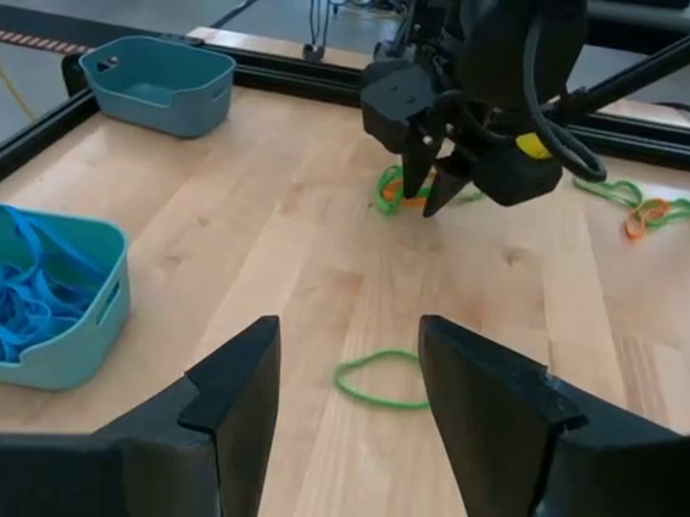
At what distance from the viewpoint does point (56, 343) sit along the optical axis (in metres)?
0.232

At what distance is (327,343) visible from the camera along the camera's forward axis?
320 millimetres

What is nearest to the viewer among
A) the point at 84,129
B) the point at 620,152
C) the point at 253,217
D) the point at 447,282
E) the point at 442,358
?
the point at 442,358

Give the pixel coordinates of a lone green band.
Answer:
(378, 379)

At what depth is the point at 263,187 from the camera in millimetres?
443

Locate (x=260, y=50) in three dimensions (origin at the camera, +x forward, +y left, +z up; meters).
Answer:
(0.671, 0.123, 0.302)

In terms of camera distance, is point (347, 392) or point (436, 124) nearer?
point (347, 392)

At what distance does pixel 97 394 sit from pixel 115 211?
0.182m

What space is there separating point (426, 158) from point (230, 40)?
0.447 metres

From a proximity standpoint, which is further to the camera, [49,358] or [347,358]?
[347,358]

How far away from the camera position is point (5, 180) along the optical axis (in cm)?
40.8

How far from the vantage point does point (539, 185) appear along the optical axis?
1.108ft

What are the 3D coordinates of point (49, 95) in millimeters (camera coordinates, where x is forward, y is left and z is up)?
(2241, 1502, 831)

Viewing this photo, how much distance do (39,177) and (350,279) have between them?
12.21 inches

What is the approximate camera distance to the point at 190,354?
0.300 metres

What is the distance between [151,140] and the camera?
1.581ft

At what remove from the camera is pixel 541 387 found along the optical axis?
0.073 meters

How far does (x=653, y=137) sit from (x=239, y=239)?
0.503m
